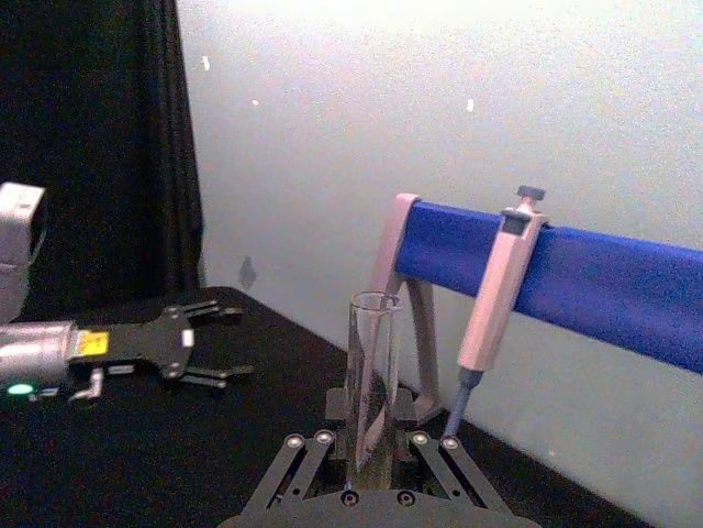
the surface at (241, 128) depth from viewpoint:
809 millimetres
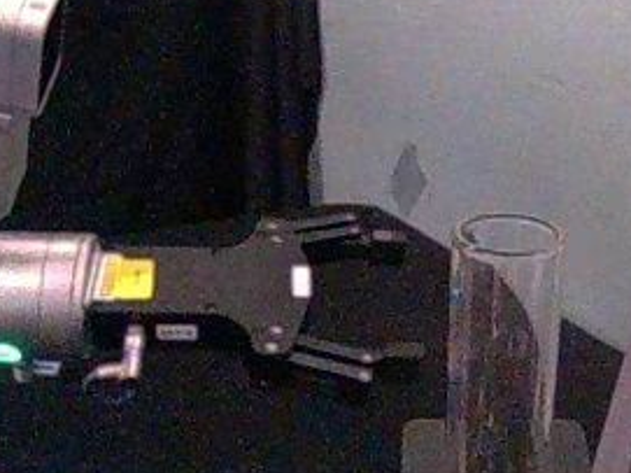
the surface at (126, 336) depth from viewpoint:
428 millimetres
